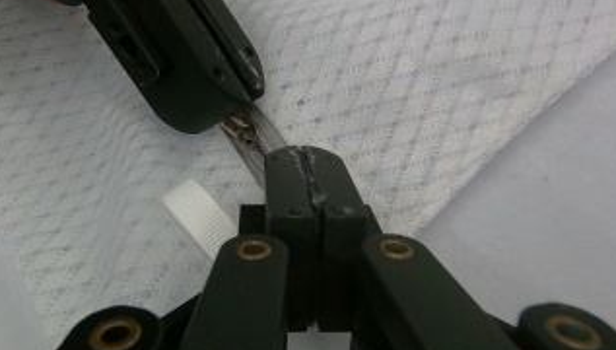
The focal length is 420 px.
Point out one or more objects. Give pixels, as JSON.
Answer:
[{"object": "dark zipper strip", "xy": [269, 142]}]

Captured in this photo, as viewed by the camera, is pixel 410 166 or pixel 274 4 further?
pixel 274 4

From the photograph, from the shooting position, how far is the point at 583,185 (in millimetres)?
112

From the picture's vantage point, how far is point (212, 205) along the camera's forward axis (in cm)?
10.2

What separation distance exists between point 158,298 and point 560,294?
9.1cm

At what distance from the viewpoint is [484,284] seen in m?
0.103

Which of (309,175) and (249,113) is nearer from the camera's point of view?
(309,175)

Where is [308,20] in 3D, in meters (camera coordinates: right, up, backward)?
(0.000, 0.051, -0.140)

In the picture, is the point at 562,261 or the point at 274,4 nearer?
the point at 562,261

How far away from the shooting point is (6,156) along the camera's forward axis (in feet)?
0.417

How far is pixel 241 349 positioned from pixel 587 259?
0.092 meters

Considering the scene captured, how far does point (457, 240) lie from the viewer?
10.8 centimetres

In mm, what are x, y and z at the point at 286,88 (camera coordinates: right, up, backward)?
(-7, 26, -129)

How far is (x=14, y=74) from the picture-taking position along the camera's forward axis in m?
0.137

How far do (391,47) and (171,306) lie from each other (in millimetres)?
98

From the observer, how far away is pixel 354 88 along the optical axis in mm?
127

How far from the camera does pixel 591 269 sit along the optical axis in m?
0.103

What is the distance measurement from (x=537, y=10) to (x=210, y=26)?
9.9cm
